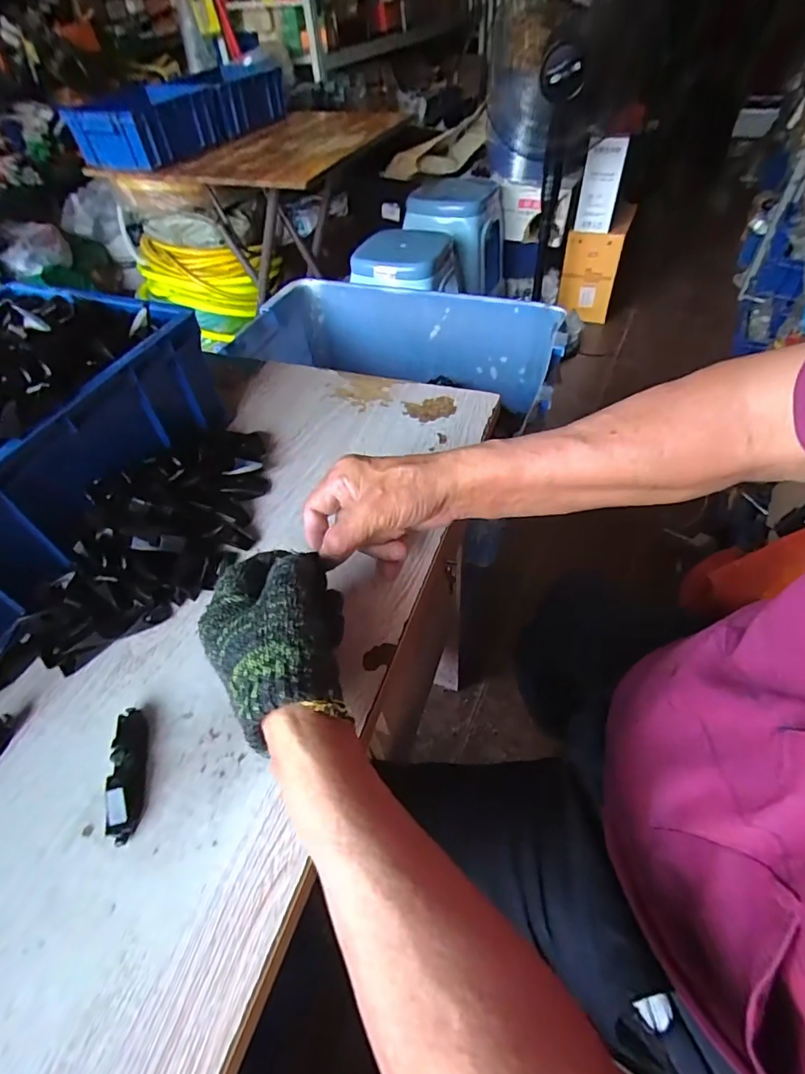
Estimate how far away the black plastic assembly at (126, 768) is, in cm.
31.6
